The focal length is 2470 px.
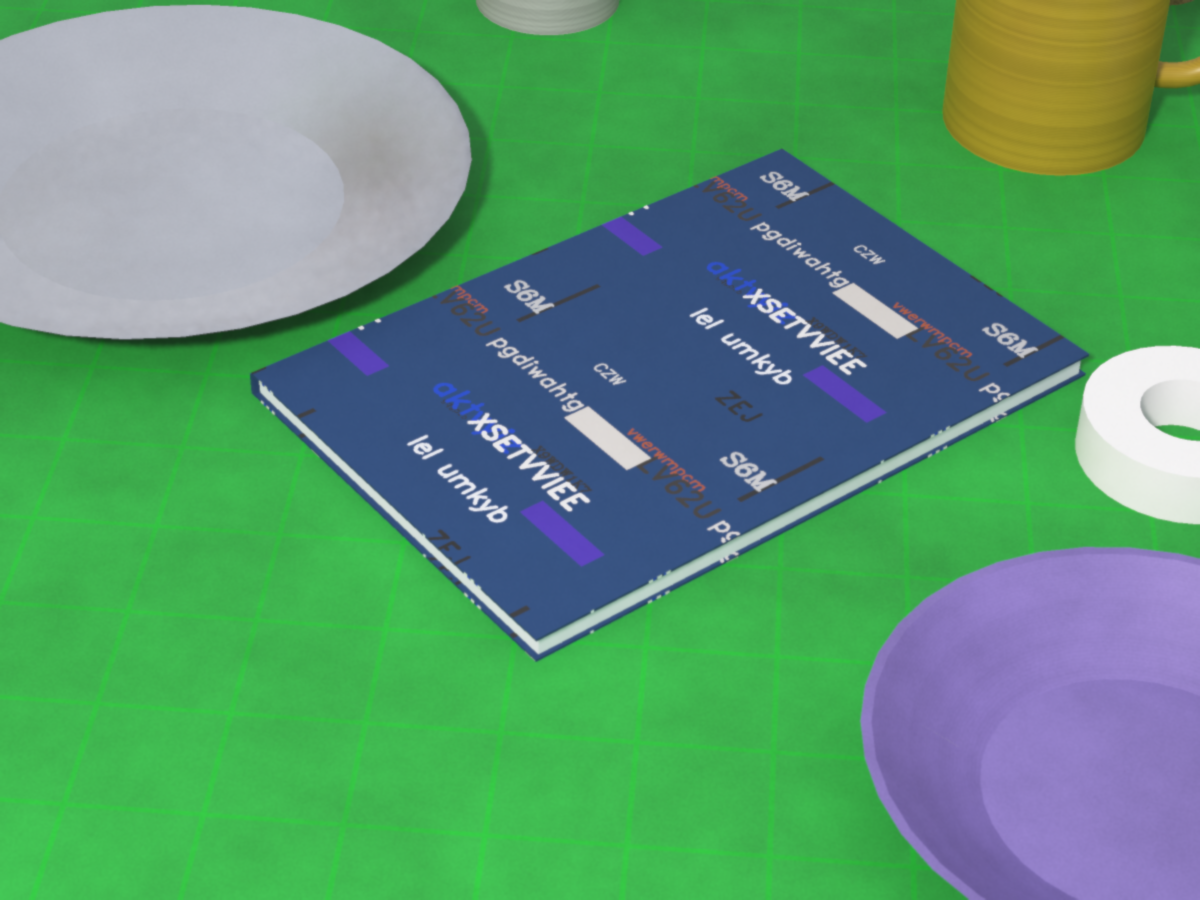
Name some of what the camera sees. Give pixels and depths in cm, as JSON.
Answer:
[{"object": "book", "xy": [661, 394], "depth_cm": 81.2}]

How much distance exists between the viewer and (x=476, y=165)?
0.933 metres

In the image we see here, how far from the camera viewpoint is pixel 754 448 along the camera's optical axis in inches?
31.16

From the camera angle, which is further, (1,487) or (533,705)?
(1,487)

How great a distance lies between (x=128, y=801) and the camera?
68.3cm

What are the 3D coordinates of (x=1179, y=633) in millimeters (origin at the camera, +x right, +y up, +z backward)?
(170, -54, -725)

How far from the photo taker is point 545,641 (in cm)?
72.8

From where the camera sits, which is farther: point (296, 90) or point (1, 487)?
point (296, 90)

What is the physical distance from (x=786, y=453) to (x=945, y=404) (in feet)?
0.196

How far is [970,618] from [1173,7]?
0.416m

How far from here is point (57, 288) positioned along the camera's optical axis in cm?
85.8

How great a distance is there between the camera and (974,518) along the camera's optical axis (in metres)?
0.781

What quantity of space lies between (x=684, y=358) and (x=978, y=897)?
0.832 feet

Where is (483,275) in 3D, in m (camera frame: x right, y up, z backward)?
(-0.041, 0.061, -0.862)

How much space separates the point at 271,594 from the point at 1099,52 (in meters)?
0.372

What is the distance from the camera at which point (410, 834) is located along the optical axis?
67.5 centimetres

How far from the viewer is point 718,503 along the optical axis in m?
0.770
